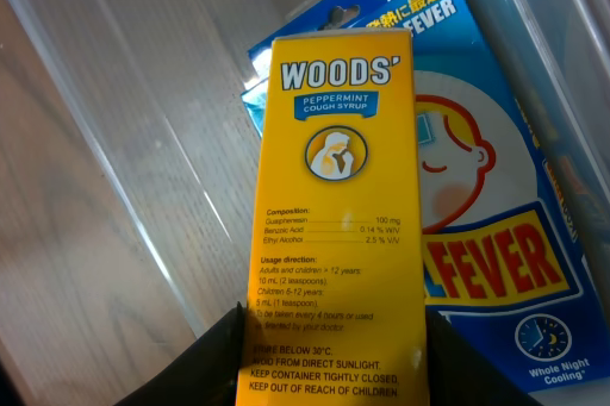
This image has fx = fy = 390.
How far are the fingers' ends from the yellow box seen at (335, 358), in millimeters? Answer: 15
